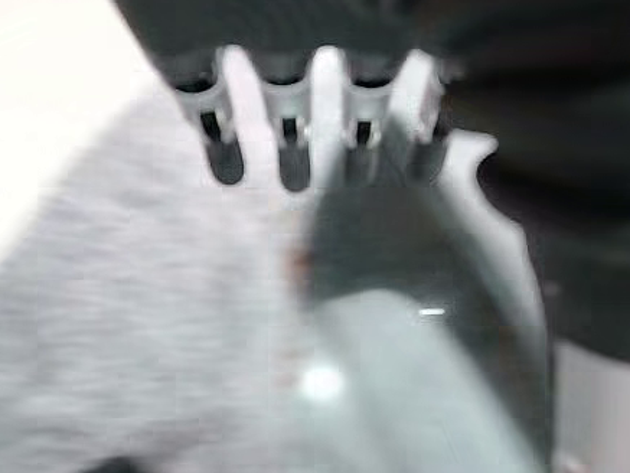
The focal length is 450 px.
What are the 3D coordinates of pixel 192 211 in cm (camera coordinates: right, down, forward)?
(-19.6, -3.8, 72.5)

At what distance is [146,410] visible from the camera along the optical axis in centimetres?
55.4

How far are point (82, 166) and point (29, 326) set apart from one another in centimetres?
26.0

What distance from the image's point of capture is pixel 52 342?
567 mm

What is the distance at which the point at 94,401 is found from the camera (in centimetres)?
54.4

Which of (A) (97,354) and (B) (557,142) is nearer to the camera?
(B) (557,142)

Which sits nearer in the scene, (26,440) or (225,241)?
(26,440)

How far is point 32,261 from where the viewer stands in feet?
2.009

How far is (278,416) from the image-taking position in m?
0.593

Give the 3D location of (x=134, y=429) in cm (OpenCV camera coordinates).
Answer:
(-22.5, 24.1, 53.9)

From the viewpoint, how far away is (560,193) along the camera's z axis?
1.84 inches

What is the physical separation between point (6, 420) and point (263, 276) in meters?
0.371

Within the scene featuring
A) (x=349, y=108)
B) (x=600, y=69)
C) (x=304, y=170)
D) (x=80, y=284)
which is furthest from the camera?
(x=80, y=284)

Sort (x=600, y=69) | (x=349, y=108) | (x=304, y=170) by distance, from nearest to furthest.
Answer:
(x=600, y=69)
(x=349, y=108)
(x=304, y=170)

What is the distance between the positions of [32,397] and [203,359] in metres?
0.204

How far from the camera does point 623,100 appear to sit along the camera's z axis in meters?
0.039

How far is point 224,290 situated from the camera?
0.669 m

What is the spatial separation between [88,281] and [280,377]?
29.7cm

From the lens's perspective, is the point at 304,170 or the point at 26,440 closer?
the point at 304,170

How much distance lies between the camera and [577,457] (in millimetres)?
59

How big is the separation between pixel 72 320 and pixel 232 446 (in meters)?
0.268

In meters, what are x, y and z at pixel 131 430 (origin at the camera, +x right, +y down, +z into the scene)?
(-0.228, 0.242, 0.537)

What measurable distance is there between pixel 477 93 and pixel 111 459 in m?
0.601
